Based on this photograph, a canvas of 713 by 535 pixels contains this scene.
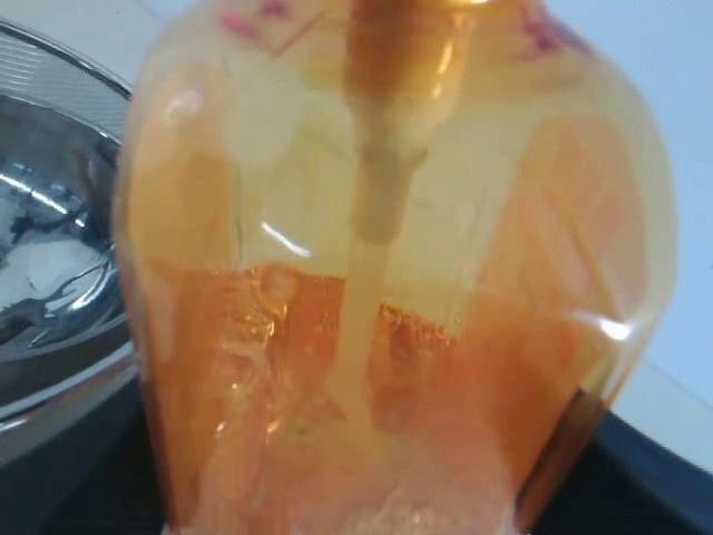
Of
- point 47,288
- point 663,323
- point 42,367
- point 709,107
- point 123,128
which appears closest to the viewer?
point 42,367

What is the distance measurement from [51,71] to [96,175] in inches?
2.54

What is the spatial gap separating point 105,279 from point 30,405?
0.260 ft

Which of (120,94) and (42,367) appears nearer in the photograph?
(42,367)

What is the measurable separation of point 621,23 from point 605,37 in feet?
0.040

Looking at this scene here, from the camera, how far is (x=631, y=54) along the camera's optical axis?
1.264ft

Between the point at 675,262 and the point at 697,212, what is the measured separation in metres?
0.043

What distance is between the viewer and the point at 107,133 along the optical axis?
24.7 centimetres

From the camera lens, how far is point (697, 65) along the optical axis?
0.373 m

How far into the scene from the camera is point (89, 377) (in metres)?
0.160

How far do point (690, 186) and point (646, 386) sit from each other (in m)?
0.171

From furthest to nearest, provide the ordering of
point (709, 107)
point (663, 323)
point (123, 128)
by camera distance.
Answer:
point (663, 323), point (709, 107), point (123, 128)

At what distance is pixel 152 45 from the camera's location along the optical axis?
471 millimetres

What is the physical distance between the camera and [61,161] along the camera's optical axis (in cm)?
23.4

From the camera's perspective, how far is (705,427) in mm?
465

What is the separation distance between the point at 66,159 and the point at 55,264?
46 mm

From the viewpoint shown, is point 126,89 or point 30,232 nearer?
point 30,232

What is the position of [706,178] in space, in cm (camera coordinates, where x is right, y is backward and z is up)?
(25.4, -40.0, 4.7)

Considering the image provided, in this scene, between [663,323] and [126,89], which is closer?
[126,89]

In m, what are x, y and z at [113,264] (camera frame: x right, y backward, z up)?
(-0.097, -0.222, -0.008)

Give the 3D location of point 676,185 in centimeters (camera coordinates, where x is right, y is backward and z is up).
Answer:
(23.8, -41.0, 4.3)

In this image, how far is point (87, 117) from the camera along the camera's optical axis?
251 millimetres

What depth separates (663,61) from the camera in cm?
38.0
